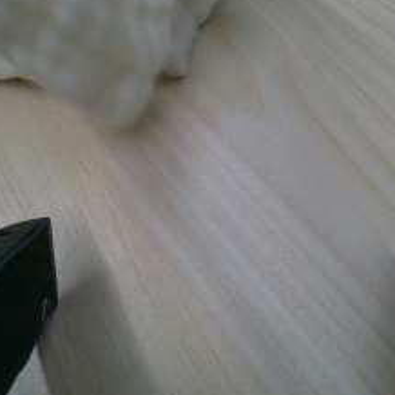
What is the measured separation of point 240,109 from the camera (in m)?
0.13

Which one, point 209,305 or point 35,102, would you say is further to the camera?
point 35,102

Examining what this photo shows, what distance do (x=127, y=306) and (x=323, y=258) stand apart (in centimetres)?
5.2

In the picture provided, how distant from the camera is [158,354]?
9.2cm

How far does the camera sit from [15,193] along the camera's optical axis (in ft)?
0.37

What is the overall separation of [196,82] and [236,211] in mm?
49

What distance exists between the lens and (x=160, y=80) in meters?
0.13

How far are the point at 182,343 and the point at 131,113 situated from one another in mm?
69

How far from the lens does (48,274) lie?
79mm

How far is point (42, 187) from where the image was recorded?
0.375 feet

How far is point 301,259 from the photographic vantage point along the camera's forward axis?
103mm

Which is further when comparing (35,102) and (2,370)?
(35,102)

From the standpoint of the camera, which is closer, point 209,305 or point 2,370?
point 2,370

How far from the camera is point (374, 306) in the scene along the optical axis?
9.7 cm

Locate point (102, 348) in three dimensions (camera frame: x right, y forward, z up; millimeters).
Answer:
(-23, 93, -36)

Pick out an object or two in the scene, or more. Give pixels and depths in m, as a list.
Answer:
- cloth (78,42): 0.098 m

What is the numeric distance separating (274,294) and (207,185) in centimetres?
3.6

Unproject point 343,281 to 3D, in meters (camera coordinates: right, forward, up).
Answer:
(0.037, 0.100, -0.022)
